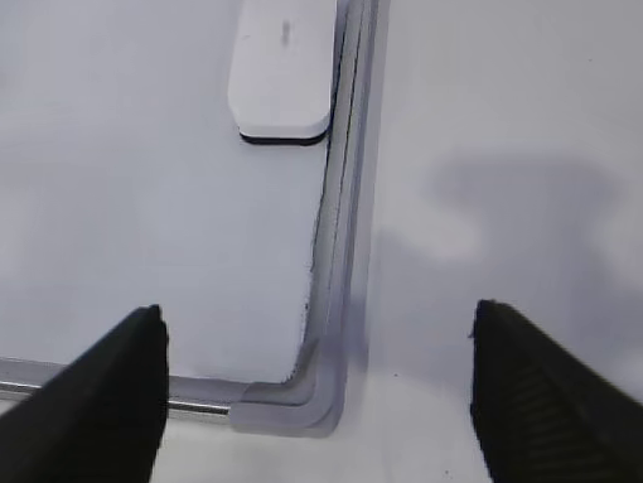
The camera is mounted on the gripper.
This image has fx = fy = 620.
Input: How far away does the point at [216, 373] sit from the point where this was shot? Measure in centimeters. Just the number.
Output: 31.1
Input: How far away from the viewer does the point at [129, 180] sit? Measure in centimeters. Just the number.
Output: 38.2
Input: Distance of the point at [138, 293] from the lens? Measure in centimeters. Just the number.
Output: 34.1
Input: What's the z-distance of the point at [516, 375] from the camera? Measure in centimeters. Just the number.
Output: 9.9
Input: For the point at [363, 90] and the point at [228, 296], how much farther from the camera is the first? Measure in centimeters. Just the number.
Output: 8.2
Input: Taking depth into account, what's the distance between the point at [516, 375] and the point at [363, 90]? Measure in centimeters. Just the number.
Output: 34.2
